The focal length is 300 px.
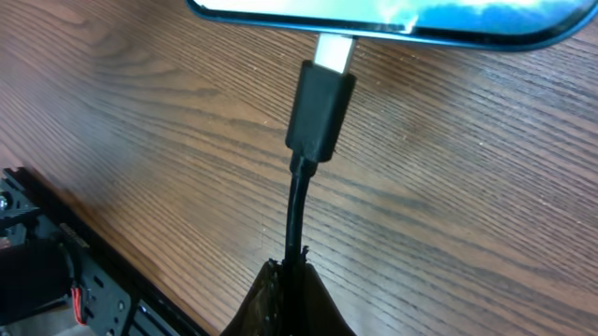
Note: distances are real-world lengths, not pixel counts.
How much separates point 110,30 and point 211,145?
16.3 centimetres

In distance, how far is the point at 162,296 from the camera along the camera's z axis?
29.7cm

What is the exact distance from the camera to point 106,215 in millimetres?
323

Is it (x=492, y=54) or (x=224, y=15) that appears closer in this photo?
(x=224, y=15)

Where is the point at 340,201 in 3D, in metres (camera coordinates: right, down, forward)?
(0.031, 0.024, 0.214)

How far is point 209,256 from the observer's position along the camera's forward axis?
0.269 m

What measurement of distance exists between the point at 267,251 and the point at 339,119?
189mm

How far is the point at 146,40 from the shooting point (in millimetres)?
275

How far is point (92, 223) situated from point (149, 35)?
21.4cm

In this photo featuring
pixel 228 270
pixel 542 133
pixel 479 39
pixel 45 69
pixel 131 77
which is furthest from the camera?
pixel 45 69

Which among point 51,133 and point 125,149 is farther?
point 51,133

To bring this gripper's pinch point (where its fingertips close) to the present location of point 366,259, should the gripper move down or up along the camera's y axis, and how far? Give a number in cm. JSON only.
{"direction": "down", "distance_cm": 2.9}

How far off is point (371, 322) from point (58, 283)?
28.6 centimetres

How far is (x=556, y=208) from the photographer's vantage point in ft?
0.539

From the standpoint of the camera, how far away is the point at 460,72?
6.94 inches

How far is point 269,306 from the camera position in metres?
0.065

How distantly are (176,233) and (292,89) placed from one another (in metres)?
0.174

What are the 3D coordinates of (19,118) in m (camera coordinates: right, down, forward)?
(-0.347, -0.061, 0.376)

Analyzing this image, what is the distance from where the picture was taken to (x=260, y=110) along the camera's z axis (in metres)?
0.234

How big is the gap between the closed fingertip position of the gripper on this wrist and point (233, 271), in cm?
18.2

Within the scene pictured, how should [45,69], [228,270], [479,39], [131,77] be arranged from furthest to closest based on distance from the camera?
[45,69] > [131,77] > [228,270] > [479,39]

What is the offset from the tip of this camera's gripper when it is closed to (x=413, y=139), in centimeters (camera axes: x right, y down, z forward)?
(7.4, -5.2, 9.6)

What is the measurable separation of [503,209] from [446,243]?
0.038 metres

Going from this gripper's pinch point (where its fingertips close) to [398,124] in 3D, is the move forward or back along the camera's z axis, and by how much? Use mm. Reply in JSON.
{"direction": "forward", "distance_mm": 99}

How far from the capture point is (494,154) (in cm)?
17.3

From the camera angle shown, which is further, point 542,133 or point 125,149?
point 125,149

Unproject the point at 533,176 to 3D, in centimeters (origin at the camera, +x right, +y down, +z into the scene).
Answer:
(13.2, 0.6, 16.7)
